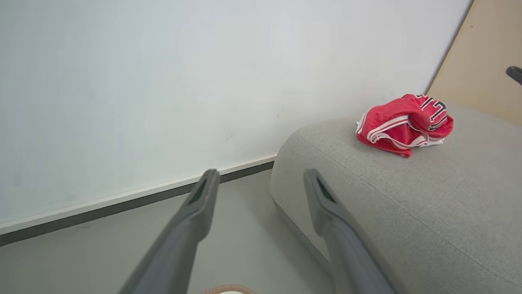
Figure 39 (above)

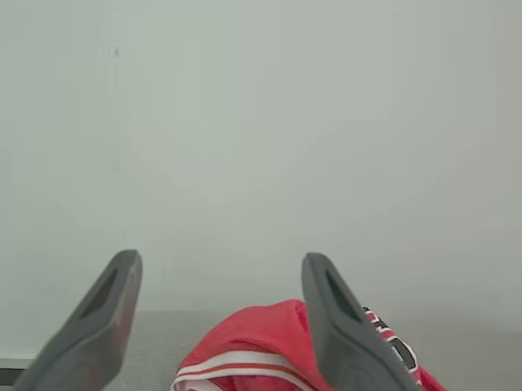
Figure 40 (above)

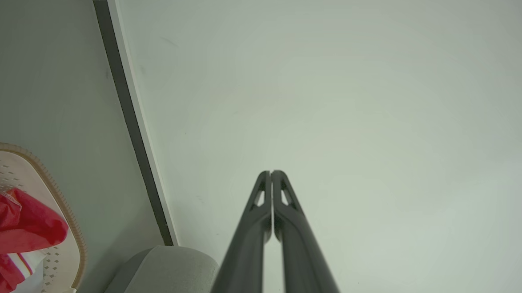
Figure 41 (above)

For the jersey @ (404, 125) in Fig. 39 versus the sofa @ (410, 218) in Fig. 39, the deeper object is the jersey.
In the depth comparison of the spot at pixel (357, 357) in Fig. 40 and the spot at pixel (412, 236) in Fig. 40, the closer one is the spot at pixel (357, 357) in Fig. 40.
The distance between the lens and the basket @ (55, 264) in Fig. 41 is 0.384m.
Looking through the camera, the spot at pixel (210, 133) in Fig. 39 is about 0.699m away.
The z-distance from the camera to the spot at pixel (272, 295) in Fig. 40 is 0.766m.
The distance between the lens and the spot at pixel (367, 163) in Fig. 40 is 0.729m.
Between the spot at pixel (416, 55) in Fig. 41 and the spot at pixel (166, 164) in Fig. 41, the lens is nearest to the spot at pixel (416, 55) in Fig. 41.
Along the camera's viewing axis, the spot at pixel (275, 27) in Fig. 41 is 0.607m out.
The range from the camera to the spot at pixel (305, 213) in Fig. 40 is 0.728m.
